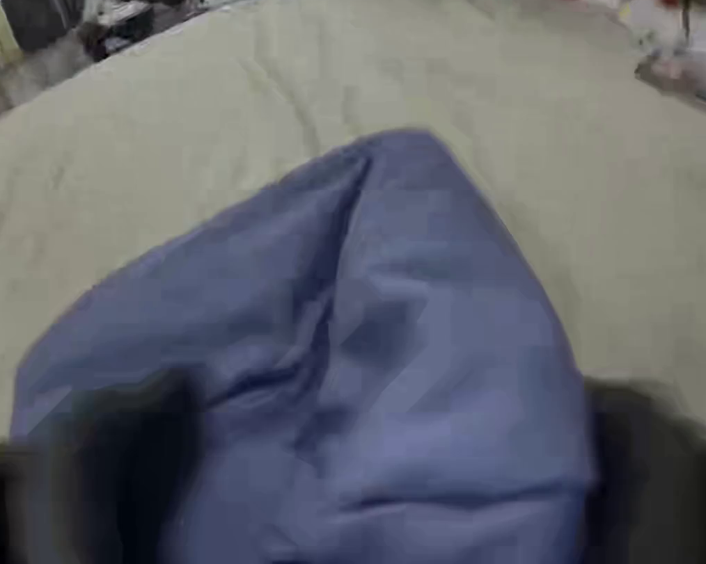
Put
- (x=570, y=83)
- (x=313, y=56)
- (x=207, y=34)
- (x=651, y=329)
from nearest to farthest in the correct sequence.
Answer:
(x=651, y=329)
(x=570, y=83)
(x=313, y=56)
(x=207, y=34)

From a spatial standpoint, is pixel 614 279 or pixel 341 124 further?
pixel 341 124

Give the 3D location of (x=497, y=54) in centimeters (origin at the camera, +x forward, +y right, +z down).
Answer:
(33.6, 14.9, -22.5)

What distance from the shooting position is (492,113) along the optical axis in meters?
0.274

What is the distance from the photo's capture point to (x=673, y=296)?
151 mm

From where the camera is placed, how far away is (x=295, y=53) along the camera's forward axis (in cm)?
42.5

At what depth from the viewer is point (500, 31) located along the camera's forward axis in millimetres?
370

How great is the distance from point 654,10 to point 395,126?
15.20 inches

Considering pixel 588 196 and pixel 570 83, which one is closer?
pixel 588 196

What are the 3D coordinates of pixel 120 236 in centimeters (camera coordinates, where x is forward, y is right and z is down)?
(26.1, -17.2, -2.6)

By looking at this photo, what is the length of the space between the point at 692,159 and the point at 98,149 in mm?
558

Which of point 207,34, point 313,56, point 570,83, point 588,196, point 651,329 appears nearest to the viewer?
point 651,329

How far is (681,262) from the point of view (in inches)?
6.29

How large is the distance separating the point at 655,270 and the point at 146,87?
61.2 centimetres

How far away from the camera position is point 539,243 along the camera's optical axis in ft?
0.634

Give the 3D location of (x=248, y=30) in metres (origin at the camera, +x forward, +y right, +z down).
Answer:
(0.555, -0.183, -0.414)

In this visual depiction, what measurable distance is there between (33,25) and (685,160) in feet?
27.897

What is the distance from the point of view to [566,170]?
0.221 meters

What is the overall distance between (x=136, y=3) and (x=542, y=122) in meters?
3.868

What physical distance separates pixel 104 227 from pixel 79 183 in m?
0.108

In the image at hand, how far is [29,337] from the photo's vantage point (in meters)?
0.211

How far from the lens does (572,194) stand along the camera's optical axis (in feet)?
0.680
